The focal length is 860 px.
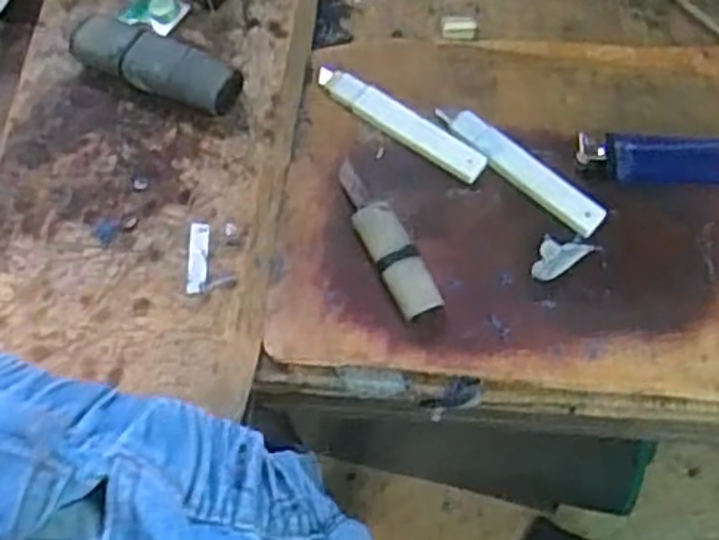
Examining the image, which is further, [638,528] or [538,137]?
[638,528]

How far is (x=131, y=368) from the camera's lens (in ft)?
1.17

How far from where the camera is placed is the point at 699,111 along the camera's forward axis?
1.385ft

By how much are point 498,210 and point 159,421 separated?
0.583 ft

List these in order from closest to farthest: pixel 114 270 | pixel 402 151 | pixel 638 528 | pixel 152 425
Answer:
pixel 152 425 < pixel 114 270 < pixel 402 151 < pixel 638 528

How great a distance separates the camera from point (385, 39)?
0.44 metres

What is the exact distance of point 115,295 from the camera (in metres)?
0.37

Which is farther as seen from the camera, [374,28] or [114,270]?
[374,28]

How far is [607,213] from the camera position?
396 mm

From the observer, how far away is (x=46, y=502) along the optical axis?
0.997ft

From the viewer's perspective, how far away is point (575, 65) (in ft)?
1.42

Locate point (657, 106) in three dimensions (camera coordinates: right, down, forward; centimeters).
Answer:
(14.9, -8.1, 42.4)

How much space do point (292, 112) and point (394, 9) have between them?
0.09m

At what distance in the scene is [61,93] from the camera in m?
0.41

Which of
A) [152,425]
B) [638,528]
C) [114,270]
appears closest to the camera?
[152,425]

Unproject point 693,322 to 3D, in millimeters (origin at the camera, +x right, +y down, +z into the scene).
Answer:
(147, 23, 377)

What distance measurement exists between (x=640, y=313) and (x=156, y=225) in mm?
216

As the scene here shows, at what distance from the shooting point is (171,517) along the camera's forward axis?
30.7cm

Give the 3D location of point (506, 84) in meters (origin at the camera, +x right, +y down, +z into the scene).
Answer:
(0.073, -0.092, 0.428)

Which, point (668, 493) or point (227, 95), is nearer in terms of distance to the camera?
point (227, 95)

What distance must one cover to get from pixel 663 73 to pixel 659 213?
8.4 centimetres

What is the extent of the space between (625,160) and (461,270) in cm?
9.8

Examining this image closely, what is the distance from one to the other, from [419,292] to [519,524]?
0.83 metres
